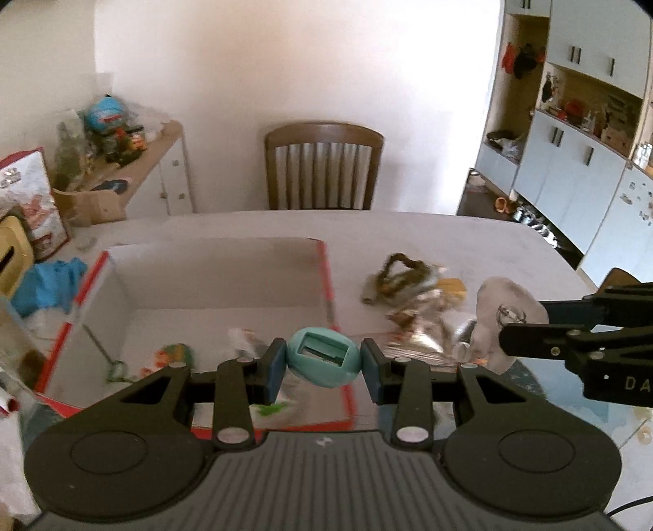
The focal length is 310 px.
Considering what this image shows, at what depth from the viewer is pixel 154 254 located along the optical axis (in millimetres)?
332

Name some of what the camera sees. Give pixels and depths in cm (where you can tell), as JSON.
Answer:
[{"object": "blue cloth", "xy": [49, 281]}, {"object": "red-and-white cardboard box", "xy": [326, 269], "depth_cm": 31.2}, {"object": "small teal egg-shaped gadget", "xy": [322, 358], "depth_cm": 14.5}, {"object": "wooden chair", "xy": [322, 167], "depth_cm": 115.7}]

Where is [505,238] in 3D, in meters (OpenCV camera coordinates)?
(0.402, -0.074, 0.587)

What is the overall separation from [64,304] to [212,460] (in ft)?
1.61

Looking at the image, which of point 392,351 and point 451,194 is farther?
point 451,194

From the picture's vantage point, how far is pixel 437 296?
1.249ft

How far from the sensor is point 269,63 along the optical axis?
0.90 meters

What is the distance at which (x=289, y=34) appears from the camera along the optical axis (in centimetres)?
83.6

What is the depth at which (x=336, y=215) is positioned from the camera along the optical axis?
0.59 m

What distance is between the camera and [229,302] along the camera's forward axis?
1.285ft

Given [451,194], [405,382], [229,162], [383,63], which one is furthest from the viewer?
[451,194]

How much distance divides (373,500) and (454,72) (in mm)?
1393

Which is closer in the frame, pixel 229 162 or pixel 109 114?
pixel 109 114

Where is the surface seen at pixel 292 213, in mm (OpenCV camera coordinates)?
(-59, -114, 588)

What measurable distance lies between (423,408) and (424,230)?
0.55m

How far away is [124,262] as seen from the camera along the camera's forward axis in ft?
1.08

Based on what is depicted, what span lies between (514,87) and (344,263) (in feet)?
10.32

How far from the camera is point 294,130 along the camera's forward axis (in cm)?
101.0
